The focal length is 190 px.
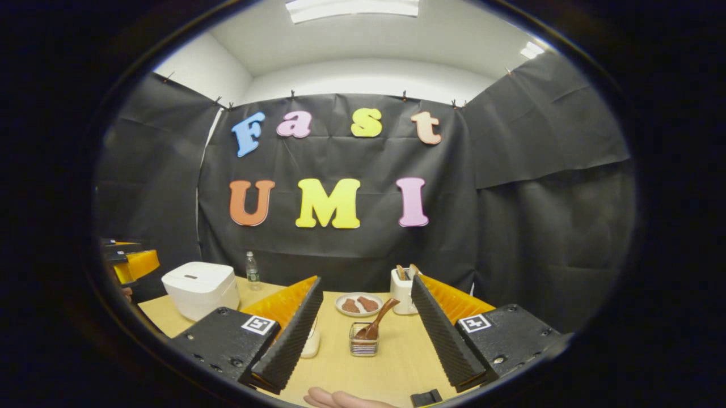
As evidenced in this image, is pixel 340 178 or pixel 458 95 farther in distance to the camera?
pixel 458 95

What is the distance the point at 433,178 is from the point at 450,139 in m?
0.359

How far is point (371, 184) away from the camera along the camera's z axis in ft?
3.283

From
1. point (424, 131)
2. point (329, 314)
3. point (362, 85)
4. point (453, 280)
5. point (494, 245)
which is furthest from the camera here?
point (362, 85)

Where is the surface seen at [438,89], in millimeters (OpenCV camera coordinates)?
(728, -1309, 1274)

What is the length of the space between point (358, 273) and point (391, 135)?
37.17 inches

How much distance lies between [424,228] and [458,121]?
0.900 metres

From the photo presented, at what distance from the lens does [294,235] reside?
36.64 inches

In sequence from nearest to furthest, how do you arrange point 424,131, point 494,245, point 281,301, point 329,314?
point 281,301, point 329,314, point 494,245, point 424,131

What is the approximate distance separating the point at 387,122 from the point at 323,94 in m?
0.544

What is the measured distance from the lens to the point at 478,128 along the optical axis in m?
0.899

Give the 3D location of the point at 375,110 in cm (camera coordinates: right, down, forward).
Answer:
(7.8, -75.6, 106.6)

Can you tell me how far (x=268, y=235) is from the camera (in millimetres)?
911

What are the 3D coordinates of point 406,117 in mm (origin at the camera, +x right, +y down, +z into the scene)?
(289, -696, 1063)

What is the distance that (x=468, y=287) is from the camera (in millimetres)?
899

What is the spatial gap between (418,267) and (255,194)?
104.1cm

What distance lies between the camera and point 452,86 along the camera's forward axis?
4.245 ft

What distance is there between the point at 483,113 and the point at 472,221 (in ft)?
2.660

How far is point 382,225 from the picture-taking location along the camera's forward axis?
947 mm

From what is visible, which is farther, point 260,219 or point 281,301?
point 260,219

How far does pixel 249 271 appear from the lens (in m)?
0.664

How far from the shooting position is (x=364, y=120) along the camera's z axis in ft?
3.469

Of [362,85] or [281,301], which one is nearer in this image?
[281,301]
